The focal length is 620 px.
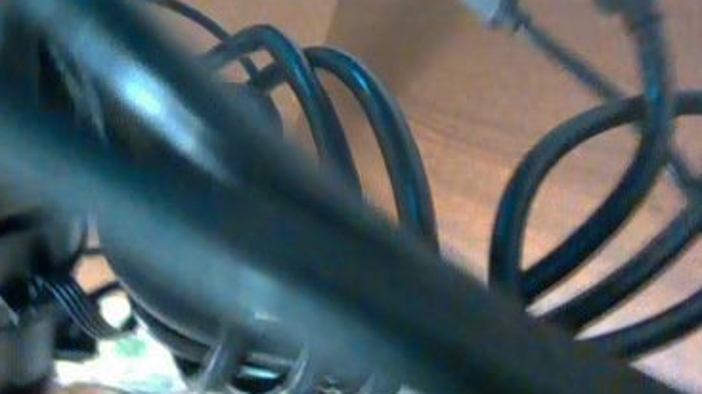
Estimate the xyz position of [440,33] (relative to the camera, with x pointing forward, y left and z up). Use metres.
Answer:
(0.793, -0.111, 0.207)

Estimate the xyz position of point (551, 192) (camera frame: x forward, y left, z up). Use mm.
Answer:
(600, -183, 5)

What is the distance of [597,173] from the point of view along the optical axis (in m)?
0.563

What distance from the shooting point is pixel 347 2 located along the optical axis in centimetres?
102.7

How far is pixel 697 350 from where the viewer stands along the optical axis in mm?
467

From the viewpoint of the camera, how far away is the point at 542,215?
1.982 ft

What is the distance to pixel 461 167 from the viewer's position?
2.324 feet

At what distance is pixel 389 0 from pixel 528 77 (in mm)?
336

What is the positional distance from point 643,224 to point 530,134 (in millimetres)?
154

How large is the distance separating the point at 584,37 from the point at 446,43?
0.675ft

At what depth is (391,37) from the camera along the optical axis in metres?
0.890

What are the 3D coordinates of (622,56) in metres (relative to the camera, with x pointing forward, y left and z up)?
(0.569, -0.237, 0.125)

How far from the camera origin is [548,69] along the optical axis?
0.636 metres

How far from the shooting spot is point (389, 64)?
2.884ft

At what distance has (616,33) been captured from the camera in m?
0.578
